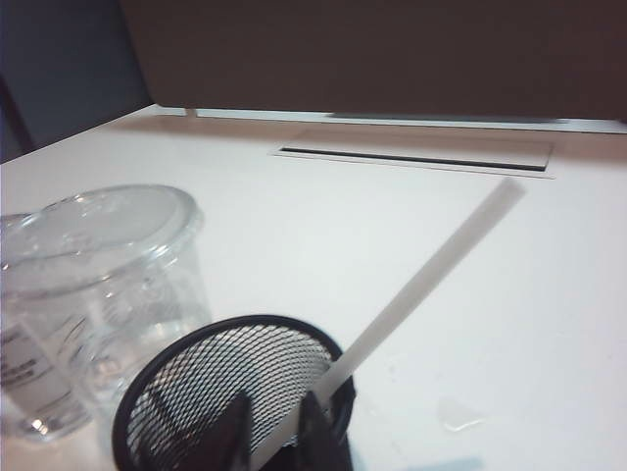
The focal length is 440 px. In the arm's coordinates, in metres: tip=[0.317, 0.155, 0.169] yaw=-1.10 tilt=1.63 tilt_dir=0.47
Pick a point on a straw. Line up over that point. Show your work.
Straw: pixel (431, 271)
Where the gripper would land: below the image
Gap right in the image ≈ 0.085 m
Gap up in the image ≈ 0.253 m
Image right, in the arm's axes = (cos(yaw), sin(yaw)) = (cos(-1.10), sin(-1.10)) = (0.454, -0.891)
Image up, in the arm's axes = (-sin(yaw), cos(yaw)) = (0.891, 0.454)
Move = gap right × image right + gap up × image up = 0.085 × (0.454, -0.891) + 0.253 × (0.891, 0.454) = (0.264, 0.039) m
Goal = tip + move = (0.317, 0.155) + (0.264, 0.039) = (0.581, 0.194) m
Length of the move = √(0.264² + 0.039²) = 0.267 m
Lined up to begin with (within 0.02 m)? 0.267 ≥ 0.02, so no
